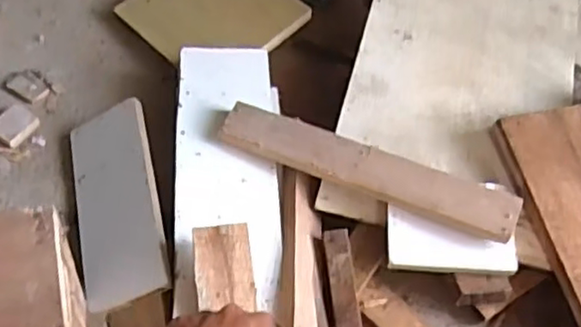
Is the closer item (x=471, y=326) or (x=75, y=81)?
(x=471, y=326)

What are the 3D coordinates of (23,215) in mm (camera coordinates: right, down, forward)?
(-225, 44, 542)

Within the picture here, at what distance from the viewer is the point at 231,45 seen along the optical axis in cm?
92.3

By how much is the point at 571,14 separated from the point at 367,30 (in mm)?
264

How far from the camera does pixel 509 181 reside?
2.585ft

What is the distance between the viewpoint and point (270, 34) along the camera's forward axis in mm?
935

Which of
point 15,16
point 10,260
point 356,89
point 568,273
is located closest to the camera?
point 10,260

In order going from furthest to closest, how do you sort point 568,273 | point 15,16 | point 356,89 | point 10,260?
point 15,16, point 356,89, point 568,273, point 10,260

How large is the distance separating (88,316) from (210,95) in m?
0.32

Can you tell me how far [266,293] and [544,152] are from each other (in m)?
0.35

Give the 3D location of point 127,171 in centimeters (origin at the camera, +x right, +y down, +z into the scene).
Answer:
(-19.4, 0.9, 78.0)

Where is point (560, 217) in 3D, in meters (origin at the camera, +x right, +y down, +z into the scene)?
(0.290, 0.059, 0.751)

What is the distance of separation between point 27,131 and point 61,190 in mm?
106

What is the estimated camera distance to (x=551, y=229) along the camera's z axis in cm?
74.6

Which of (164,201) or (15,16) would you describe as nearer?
(164,201)

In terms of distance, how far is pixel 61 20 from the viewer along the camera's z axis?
3.192ft

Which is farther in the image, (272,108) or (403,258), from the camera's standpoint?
(272,108)

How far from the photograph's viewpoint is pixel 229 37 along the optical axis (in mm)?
939

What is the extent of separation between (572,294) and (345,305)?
0.778 ft

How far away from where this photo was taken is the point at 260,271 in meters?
0.71

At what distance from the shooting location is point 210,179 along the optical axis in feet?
2.55

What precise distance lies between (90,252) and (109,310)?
0.272 ft

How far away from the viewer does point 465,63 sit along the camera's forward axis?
86.0 cm
